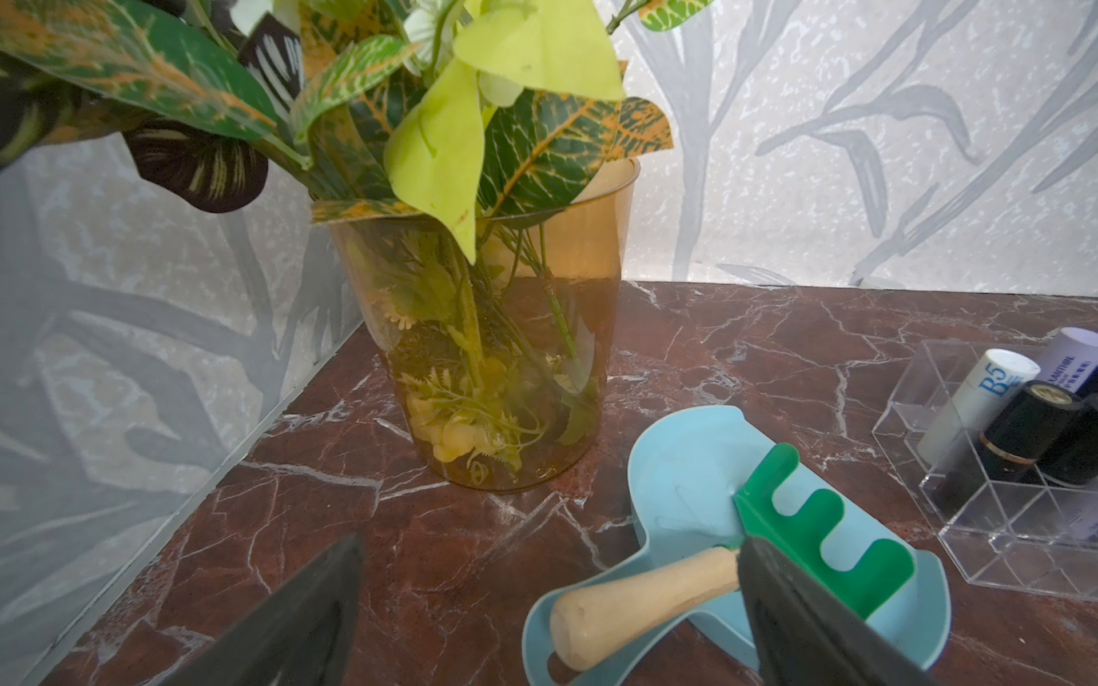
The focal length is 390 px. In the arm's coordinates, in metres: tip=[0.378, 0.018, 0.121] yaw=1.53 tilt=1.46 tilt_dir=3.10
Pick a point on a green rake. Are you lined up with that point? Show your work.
Green rake: at (826, 510)
Where the gripper would land, going straight down: (553, 662)
Gap right in the picture ~ 0.136 m
Gap up in the picture ~ 0.063 m
Picture right, in the arm's axes = (cos(yaw), sin(yaw)) = (cos(1.53), sin(1.53)) = (0.041, 0.999)
Picture up, in the arm's axes = (-sin(yaw), cos(yaw)) = (-0.999, 0.041)
Move = gap right * picture right + gap up * picture up = 0.136 * (0.041, 0.999) + 0.063 * (-0.999, 0.041) = (-0.057, 0.138) m
New position = tip + move = (0.378, 0.018) + (-0.057, 0.138) = (0.321, 0.156) m
Length of the move = sqrt((-0.057)**2 + 0.138**2) = 0.149 m
Lined up (within 0.02 m)? 0.149 >= 0.02, so no
